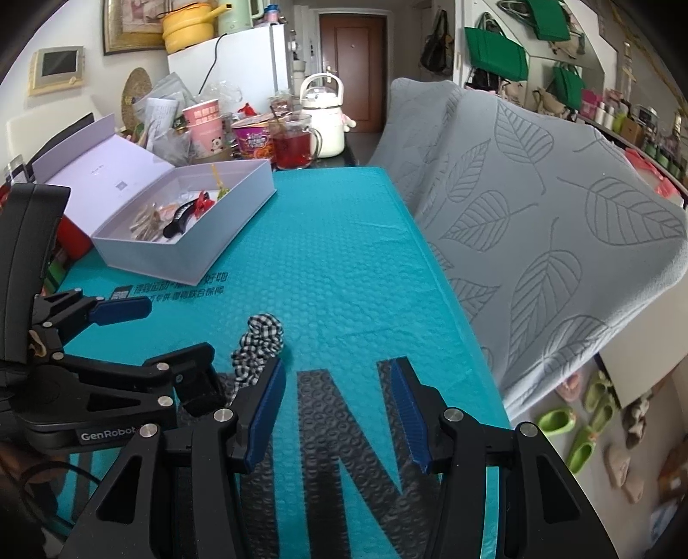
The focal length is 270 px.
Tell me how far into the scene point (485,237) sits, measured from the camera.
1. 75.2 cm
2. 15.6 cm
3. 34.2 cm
3

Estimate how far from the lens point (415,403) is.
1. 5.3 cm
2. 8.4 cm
2

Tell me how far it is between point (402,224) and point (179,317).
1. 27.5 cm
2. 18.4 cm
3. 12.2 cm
1

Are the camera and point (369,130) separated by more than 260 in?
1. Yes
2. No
2

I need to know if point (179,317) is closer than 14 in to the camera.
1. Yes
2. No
1

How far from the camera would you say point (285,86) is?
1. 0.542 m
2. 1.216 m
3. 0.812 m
3

